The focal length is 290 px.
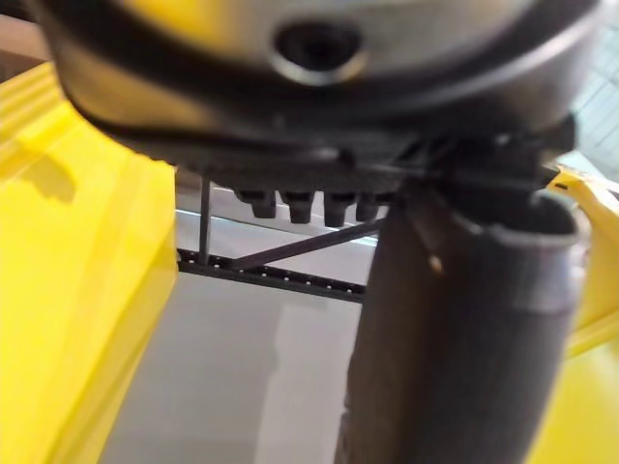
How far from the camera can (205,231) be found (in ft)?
1.882

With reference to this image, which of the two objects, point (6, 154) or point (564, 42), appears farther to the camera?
point (6, 154)

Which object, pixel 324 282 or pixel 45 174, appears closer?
pixel 45 174

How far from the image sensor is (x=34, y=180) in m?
0.165

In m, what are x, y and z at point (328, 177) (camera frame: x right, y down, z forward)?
(0.001, -0.017, 0.067)

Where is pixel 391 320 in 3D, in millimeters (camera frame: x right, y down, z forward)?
(14, 15, 61)

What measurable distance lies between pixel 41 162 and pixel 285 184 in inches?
7.17

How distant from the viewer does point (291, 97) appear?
0.048 metres

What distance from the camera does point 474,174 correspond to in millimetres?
54

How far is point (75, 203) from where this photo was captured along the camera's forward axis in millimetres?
215

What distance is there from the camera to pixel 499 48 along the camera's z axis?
0.143ft

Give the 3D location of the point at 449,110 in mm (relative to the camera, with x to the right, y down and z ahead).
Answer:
(21, -23, 48)

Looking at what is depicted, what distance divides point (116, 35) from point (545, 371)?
8.5cm

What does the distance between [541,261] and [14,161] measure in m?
0.222

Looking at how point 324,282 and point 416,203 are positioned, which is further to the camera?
point 324,282

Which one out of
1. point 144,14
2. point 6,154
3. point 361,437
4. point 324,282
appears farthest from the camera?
point 324,282

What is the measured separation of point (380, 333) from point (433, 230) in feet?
0.088

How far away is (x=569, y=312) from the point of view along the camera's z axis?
45 mm

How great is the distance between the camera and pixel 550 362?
0.047 m

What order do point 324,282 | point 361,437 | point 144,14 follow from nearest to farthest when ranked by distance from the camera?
point 144,14 < point 361,437 < point 324,282

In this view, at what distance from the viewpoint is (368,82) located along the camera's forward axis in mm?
47

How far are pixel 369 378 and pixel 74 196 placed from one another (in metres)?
0.250
